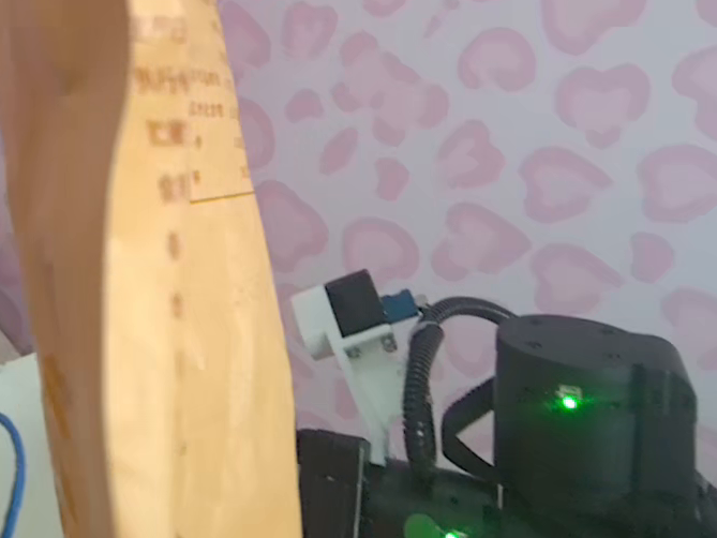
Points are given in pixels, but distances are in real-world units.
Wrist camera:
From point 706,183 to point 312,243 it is 316mm.
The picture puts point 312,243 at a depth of 743mm.
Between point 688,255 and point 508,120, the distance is 161mm.
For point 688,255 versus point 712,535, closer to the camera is point 712,535.
